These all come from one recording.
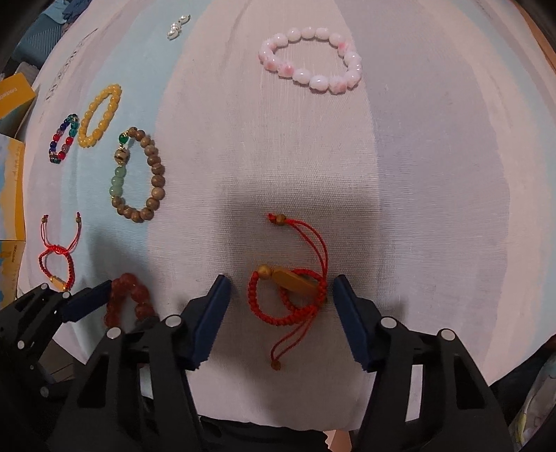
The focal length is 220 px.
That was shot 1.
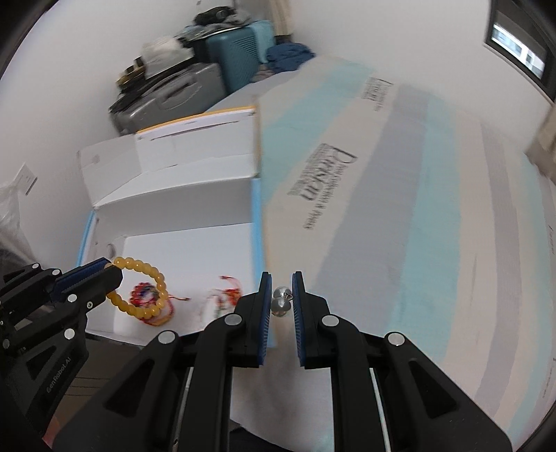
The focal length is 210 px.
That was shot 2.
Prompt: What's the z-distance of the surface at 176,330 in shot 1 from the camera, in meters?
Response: 0.070m

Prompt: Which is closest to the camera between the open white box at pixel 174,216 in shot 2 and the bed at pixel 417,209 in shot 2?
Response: the open white box

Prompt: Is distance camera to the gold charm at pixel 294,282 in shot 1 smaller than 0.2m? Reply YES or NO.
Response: YES

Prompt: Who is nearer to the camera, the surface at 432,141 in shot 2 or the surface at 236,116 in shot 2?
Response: the surface at 236,116 in shot 2

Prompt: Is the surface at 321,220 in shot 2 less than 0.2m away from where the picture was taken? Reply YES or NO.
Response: NO

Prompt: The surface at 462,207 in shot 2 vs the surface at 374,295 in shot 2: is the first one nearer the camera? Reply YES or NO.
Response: NO

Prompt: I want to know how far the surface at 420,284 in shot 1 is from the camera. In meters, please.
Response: 0.113m

